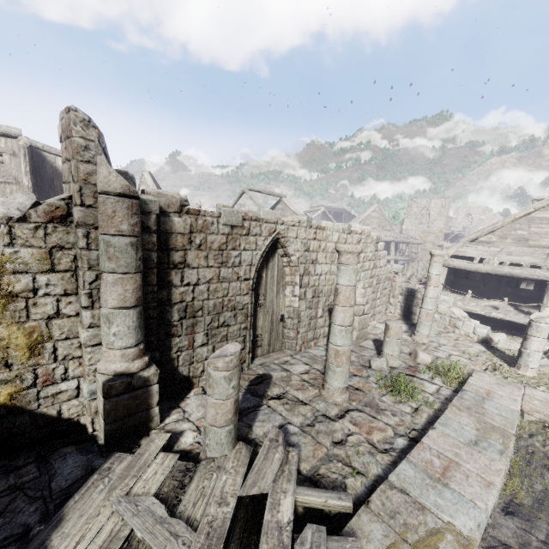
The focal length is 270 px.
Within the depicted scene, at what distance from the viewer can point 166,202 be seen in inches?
228

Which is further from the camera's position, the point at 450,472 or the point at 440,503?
the point at 450,472

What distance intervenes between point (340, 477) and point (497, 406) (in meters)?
5.04

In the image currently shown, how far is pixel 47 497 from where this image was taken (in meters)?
4.14

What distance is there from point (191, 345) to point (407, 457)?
5108mm

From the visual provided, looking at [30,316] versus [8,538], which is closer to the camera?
[8,538]

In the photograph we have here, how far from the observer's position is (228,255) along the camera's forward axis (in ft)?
23.4

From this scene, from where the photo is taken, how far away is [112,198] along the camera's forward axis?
4609 millimetres

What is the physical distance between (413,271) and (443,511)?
4298 cm

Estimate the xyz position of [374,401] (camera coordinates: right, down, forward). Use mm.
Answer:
(2611, 3306, 7172)

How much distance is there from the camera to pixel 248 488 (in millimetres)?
4035

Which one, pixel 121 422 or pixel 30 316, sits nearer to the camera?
pixel 30 316

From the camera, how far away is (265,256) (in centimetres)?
845

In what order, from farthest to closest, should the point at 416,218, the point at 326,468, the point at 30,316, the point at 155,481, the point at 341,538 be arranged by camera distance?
the point at 416,218 > the point at 326,468 > the point at 30,316 > the point at 155,481 > the point at 341,538

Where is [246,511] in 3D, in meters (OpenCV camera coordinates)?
(-0.38, 3.23, 3.73)

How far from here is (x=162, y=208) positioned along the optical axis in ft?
18.9

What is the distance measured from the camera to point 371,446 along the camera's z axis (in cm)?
559

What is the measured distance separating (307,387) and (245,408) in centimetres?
190

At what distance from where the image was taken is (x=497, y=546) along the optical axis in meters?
4.22

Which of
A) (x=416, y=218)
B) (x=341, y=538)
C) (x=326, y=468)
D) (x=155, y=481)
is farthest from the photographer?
(x=416, y=218)

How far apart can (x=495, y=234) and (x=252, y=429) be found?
690 inches

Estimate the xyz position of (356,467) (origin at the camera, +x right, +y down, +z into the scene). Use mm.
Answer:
(1513, 3573, 5070)

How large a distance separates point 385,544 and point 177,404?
4.76m
